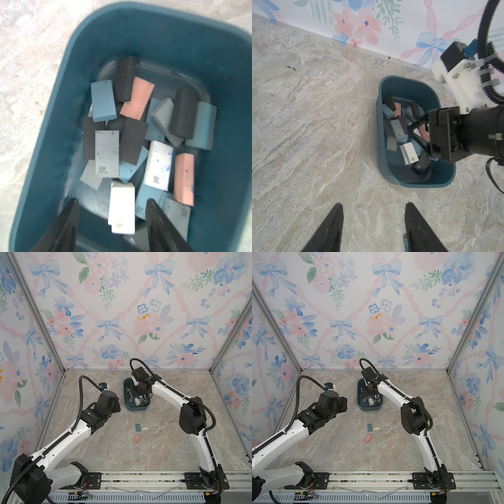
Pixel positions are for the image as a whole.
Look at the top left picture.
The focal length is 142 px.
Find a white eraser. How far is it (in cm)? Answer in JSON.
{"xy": [123, 209], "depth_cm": 14.8}
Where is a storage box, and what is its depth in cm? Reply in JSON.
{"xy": [248, 109], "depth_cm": 11.4}
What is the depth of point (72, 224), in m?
0.081
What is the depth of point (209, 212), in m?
0.123
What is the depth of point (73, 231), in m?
0.083
